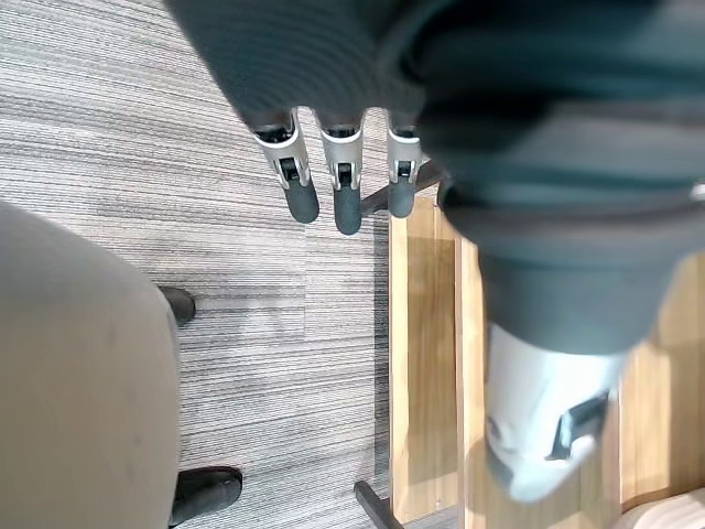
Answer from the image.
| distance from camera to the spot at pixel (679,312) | 0.273 m |
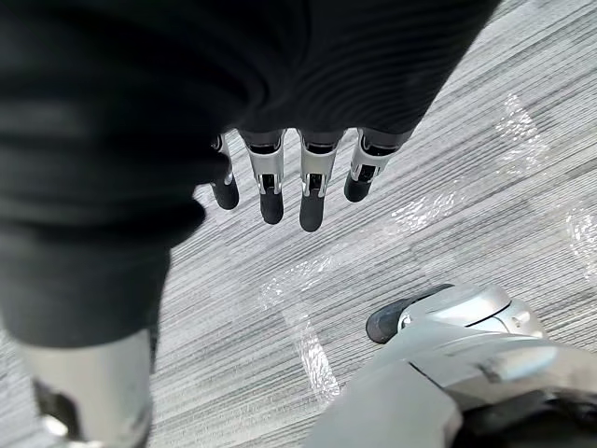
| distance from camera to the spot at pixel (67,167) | 0.044 m |
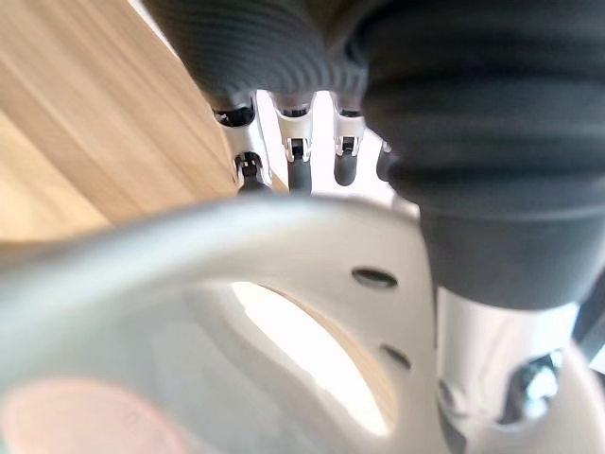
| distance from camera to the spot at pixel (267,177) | 0.119 m |
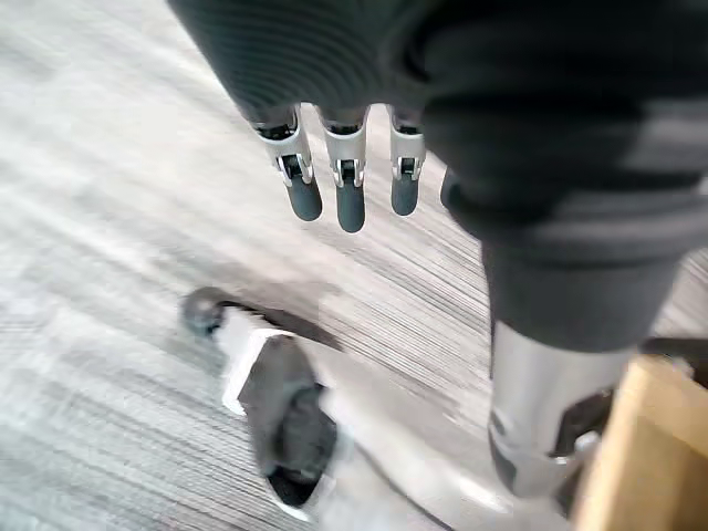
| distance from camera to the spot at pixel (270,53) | 0.065 m |
